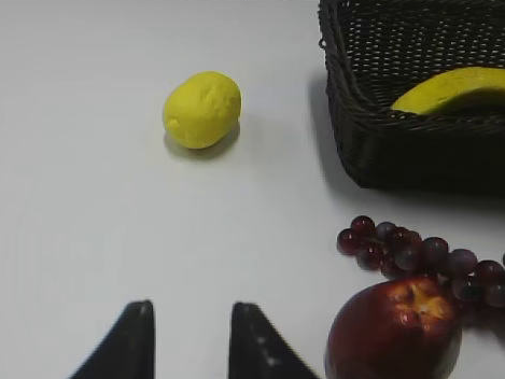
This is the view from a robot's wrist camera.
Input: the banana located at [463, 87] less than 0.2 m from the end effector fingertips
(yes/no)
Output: No
